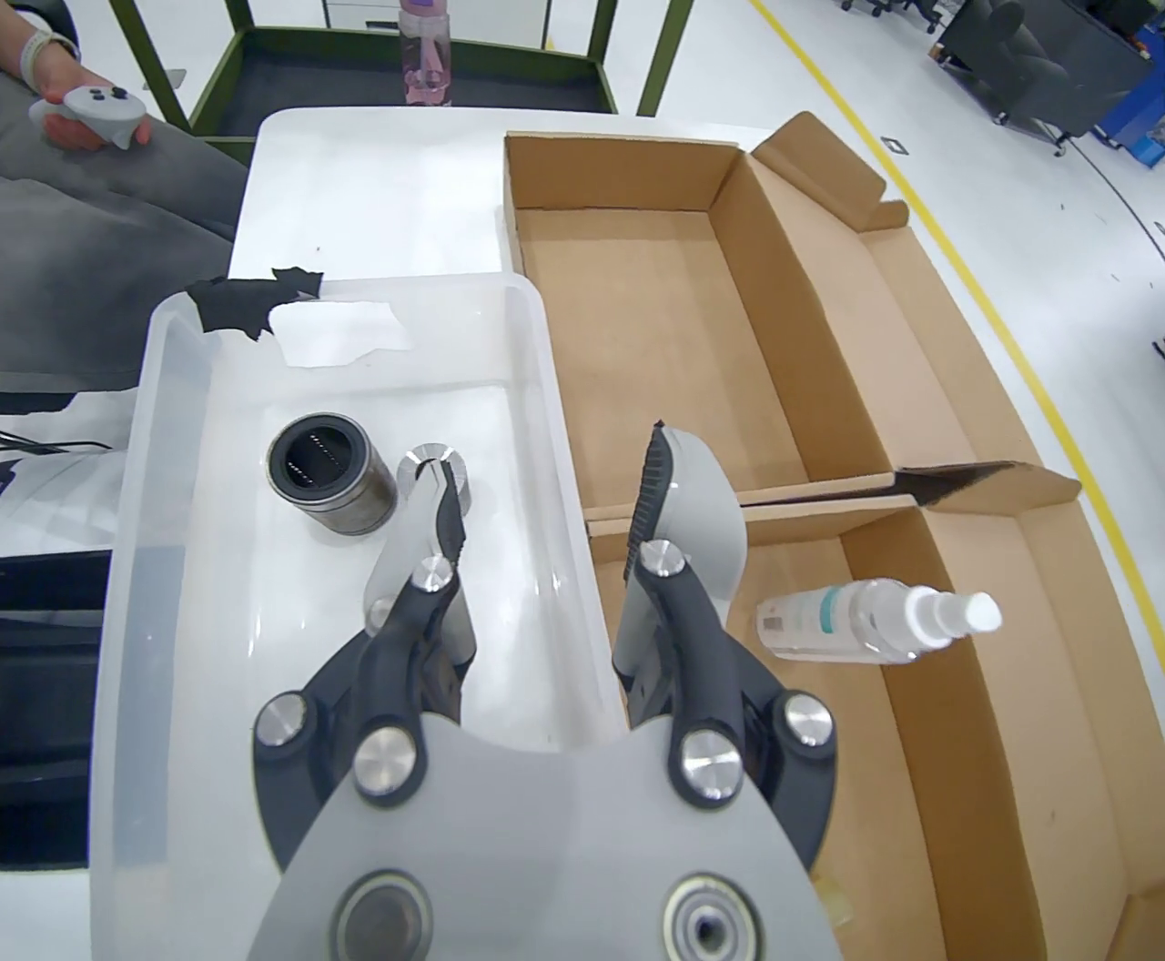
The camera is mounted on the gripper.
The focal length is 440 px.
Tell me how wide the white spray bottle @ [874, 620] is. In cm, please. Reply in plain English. I'd put it at 4.1 centimeters.
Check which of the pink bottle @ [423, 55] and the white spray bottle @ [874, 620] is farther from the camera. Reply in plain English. the pink bottle
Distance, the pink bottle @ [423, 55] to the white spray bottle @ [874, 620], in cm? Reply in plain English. approx 90.1 centimeters
